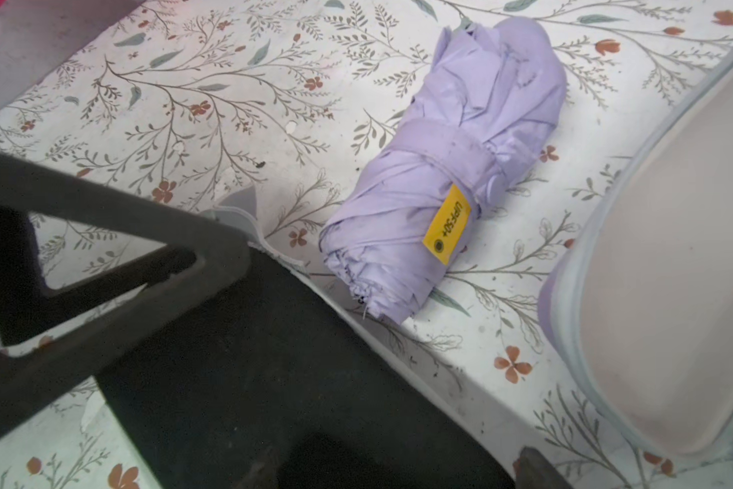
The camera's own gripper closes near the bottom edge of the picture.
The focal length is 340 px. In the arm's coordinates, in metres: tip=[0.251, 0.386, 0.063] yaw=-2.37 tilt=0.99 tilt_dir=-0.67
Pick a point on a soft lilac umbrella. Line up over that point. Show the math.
Soft lilac umbrella: pixel (478, 123)
Spot straight below the gripper: (400, 470)
Offset right in the picture: about 0.036 m
Offset up in the picture: about 0.127 m
Picture right, in the arm's axes = (cos(yaw), sin(yaw)) = (cos(-2.37), sin(-2.37)) = (-0.717, -0.697)
Picture up, in the arm's axes = (-sin(yaw), cos(yaw)) = (0.697, -0.717)
Move = offset right * picture right + offset up * picture up = 0.036 * (-0.717, -0.697) + 0.127 * (0.697, -0.717) = (0.063, -0.116) m
New position = tip + move = (0.251, 0.386) + (0.063, -0.116) = (0.314, 0.270) m
Length of the move = sqrt(0.063^2 + (-0.116)^2) = 0.132 m
Lined up already (within 0.02 m)? 0.132 >= 0.02, so no
